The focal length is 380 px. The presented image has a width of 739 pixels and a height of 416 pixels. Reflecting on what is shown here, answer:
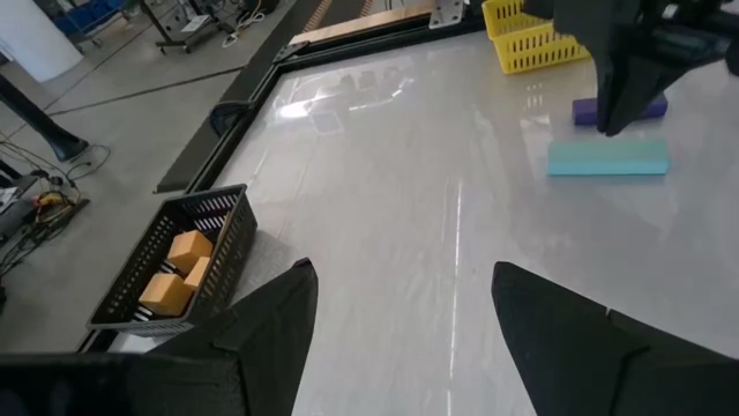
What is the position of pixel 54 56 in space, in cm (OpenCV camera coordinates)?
(-412.3, -201.6, 480.5)

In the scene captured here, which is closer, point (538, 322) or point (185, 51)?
point (538, 322)

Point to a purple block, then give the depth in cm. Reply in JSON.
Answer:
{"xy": [586, 112], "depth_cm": 36.1}

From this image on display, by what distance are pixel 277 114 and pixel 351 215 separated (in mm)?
282

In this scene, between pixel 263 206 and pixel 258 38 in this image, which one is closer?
pixel 263 206

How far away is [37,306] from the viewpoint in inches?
75.87

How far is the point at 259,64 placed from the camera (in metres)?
3.187

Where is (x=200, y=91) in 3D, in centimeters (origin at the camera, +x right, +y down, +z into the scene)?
(-150.4, -104.3, 324.4)

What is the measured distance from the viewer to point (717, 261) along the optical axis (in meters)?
0.249

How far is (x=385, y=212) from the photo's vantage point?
37.5 centimetres

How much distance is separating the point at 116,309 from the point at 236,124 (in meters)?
0.331

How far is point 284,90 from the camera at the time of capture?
0.641 meters

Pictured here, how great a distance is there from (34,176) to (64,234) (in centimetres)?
86.5

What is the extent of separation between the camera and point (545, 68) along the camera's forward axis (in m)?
0.452

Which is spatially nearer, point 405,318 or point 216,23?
point 405,318

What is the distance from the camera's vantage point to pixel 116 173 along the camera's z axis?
8.856 feet

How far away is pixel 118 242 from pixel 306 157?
83.37 inches

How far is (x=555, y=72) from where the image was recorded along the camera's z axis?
1.450 feet
